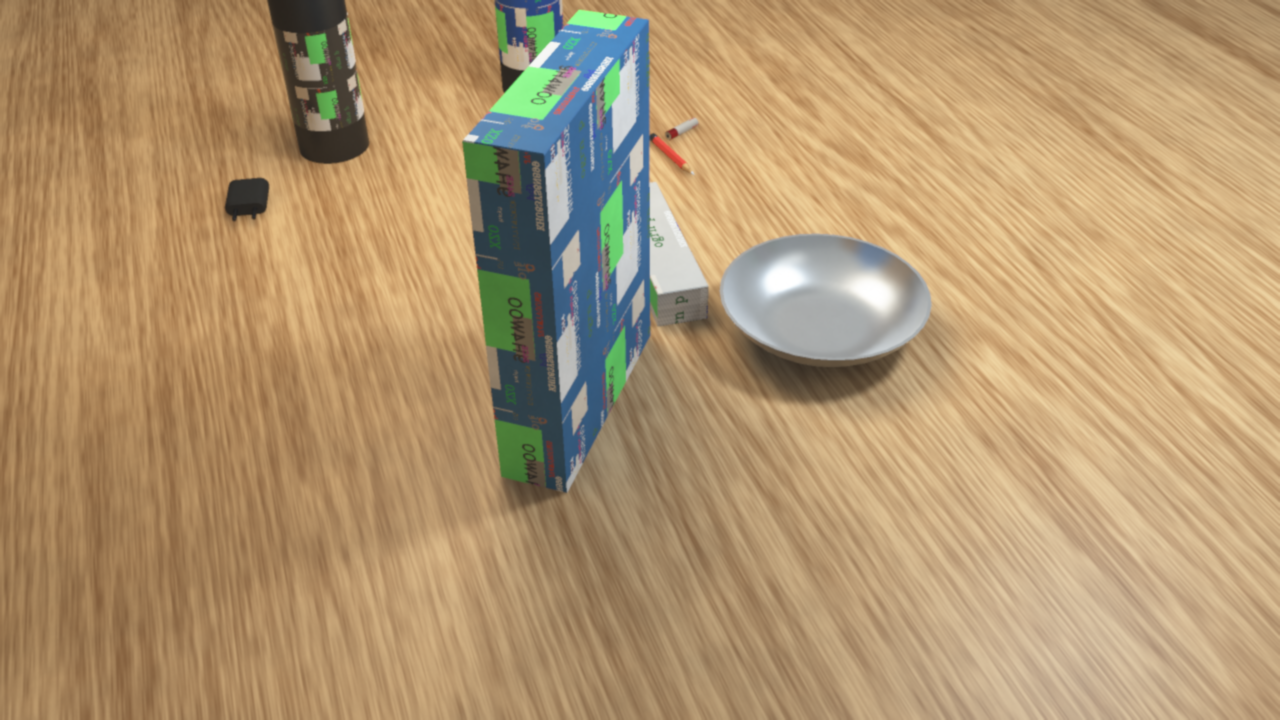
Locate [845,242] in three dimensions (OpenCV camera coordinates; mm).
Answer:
(190, -109, 1127)

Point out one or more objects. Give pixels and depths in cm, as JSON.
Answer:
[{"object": "charger", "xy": [247, 197], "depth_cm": 122.8}, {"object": "pencil", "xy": [670, 153], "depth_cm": 130.7}]

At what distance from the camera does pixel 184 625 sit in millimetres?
841

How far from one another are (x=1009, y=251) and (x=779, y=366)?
29.1 centimetres

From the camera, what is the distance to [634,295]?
1.003 m

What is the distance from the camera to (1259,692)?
0.792 meters

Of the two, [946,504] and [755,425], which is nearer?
[946,504]

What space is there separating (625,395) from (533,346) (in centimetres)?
18.8

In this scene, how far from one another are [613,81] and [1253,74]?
0.980 metres

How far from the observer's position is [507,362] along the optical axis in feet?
2.840

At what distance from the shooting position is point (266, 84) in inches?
57.22

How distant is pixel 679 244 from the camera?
3.688 feet

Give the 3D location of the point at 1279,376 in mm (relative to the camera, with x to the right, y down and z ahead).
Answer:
(543, 14, 1032)

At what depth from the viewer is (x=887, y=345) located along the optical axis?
1.046m

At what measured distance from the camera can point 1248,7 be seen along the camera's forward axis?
1.596 metres

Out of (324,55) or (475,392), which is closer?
(475,392)

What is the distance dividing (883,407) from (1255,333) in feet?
1.168

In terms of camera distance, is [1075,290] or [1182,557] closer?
[1182,557]
